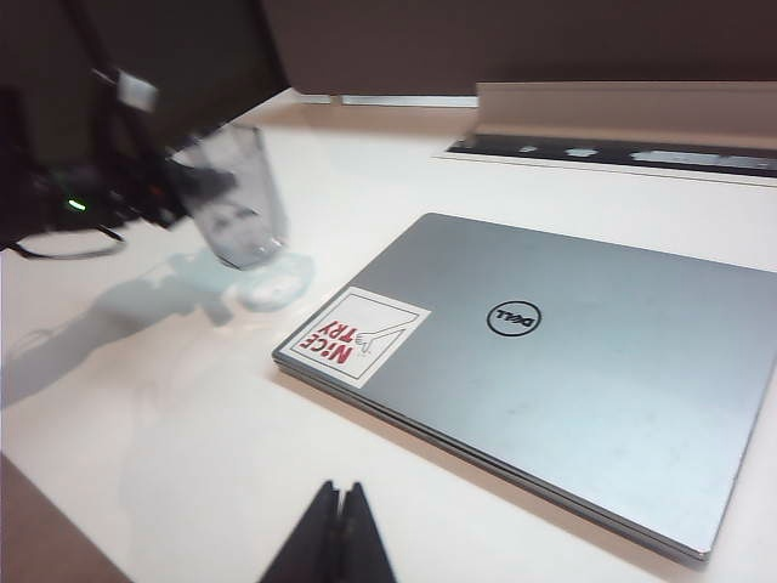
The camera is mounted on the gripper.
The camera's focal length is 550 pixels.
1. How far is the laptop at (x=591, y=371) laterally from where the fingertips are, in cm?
About 13.2 centimetres right, I think.
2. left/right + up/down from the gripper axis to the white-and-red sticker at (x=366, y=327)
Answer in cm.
The gripper should go 2.1 centimetres left and 17.8 centimetres down.
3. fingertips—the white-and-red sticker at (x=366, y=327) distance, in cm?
It measures 35.1 centimetres.
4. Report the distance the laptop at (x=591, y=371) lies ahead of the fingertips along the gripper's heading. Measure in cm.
I'd say 21.9 centimetres.
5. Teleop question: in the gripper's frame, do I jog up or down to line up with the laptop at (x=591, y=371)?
In the gripper's own frame, pointing straight at the laptop at (x=591, y=371) requires the gripper to move down.
